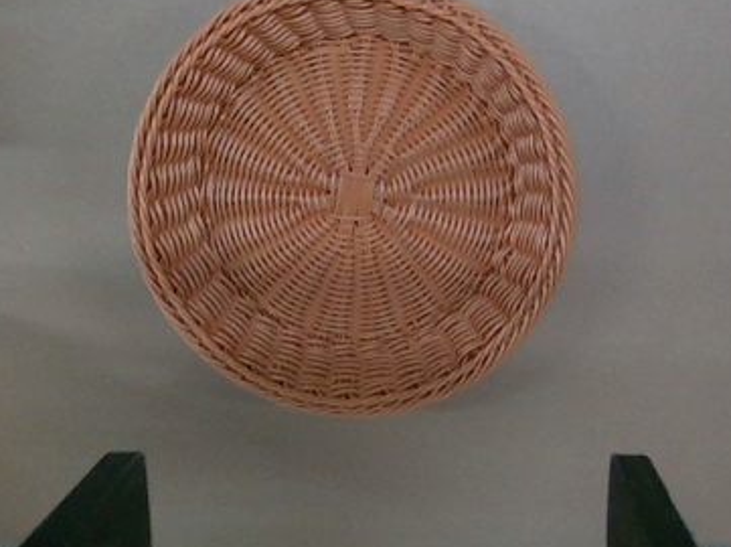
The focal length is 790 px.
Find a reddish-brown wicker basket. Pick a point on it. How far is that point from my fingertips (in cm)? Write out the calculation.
Where the fingertips would meet: at (384, 466), depth ~ 16.3 cm
Reddish-brown wicker basket: at (353, 183), depth ~ 55.7 cm
Ahead = object depth - fingertip depth = 55.7 - 16.3 = 39.4 cm
Right of the fingertips ~ -5.1 cm
Down from the fingertips ~ -7.5 cm
Straight-line distance = sqrt(ahead**2 + right**2 + down**2) = sqrt(39.4**2 + (-5.1)**2 + (-7.5)**2) = 40.4 cm
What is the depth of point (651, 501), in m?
0.126
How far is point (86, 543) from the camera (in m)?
0.122
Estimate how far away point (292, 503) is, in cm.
60.6
